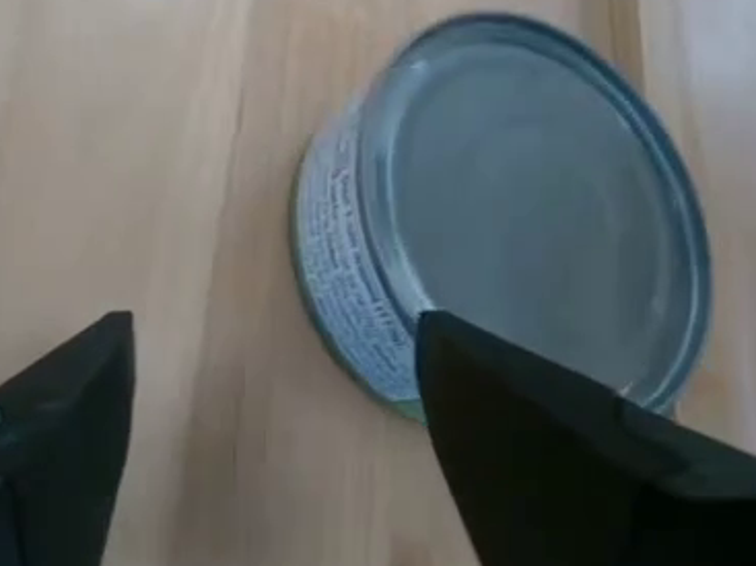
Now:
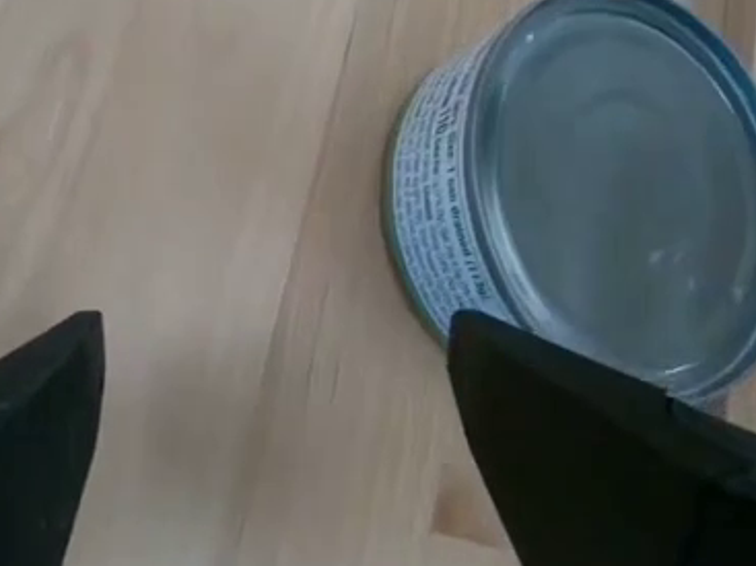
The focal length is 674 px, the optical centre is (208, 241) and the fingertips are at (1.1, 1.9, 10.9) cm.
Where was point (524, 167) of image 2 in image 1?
[423, 204]
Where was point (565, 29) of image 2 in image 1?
[449, 62]
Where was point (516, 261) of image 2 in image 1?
[426, 301]
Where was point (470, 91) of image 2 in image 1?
[358, 131]
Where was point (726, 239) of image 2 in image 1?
[640, 256]
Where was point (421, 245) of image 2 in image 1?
[332, 296]
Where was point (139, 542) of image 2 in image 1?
out of view
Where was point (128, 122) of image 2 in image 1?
[12, 204]
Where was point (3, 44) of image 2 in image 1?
out of view
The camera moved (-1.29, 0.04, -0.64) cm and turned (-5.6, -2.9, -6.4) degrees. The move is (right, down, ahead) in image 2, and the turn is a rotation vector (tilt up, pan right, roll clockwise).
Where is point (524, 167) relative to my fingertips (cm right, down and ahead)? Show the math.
Same point in image 1: (423, 204)
Lens distortion: small
Corrected for the turn = (423, 204) rotated by (5.6, 2.9, 6.4) degrees = (470, 163)
Parallax in x = 470 - 524 = -54 px
Pixels from centre = 470 - 208 = 262 px
Depth = (focal length * move right - pixels from centre * move ahead) / parallax = (674 * (-1.29) - 262 * (-0.64)) / (-54) = (-869.46 - (-167.68)) / (-54) = -701.78 / (-54) = 13.0 cm
Right of the camera = (x - centre x) * depth / focal length = (524 - 208) * 13.0 / 674 = 6.1 cm
Down from the camera = (y - centre y) * depth / focal length = (167 - 241) * 13.0 / 674 = -1.4 cm
Offset = (right, down, depth) - fingertips = (6.1, -1.4, 13.0) - (1.1, 1.9, 10.9) = (5.0, -3.3, 2.1) cm
Between the fingers? no
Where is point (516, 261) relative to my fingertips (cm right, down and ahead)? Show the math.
Same point in image 1: (426, 301)
Lens distortion: small
Corrected for the turn = (426, 301) rotated by (5.6, 2.9, 6.4) degrees = (458, 262)
Parallax in x = 458 - 516 = -58 px
Pixels from centre = 458 - 208 = 250 px
Depth = (focal length * move right - pixels from centre * move ahead) / parallax = (674 * (-1.29) - 250 * (-0.64)) / (-58) = (-869.46 - (-160)) / (-58) = -709.46 / (-58) = 12.2 cm
Right of the camera = (x - centre x) * depth / focal length = (516 - 208) * 12.2 / 674 = 5.6 cm
Down from the camera = (y - centre y) * depth / focal length = (261 - 241) * 12.2 / 674 = 0.4 cm
Offset = (right, down, depth) - fingertips = (5.6, 0.4, 12.2) - (1.1, 1.9, 10.9) = (4.5, -1.5, 1.3) cm
Between the fingers? no
